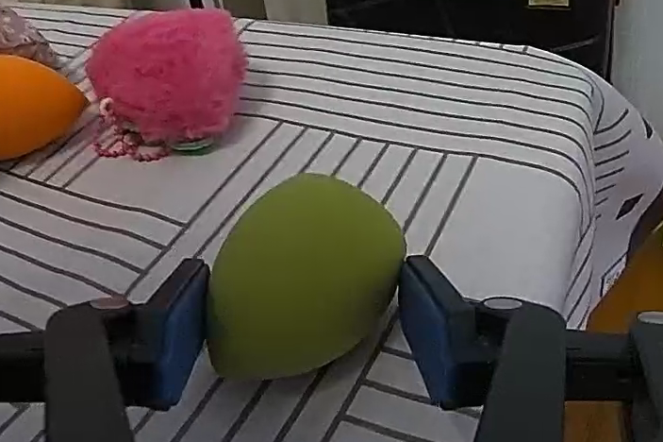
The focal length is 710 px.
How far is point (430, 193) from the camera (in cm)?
21.1
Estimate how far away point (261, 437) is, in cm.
14.3
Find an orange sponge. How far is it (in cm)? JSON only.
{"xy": [8, 108], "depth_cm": 23.5}
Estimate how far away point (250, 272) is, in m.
0.130
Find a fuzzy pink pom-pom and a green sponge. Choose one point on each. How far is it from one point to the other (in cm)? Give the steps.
Fuzzy pink pom-pom: at (171, 70), depth ~ 23.1 cm
Green sponge: at (307, 265), depth ~ 13.2 cm
Offset in the image plane ~ 6.2 cm
Depth offset = 23.1 - 13.2 = 9.9 cm
Straight-line distance = sqrt(offset in the image plane**2 + depth offset**2) = sqrt(6.2**2 + 9.9**2) = 11.7 cm
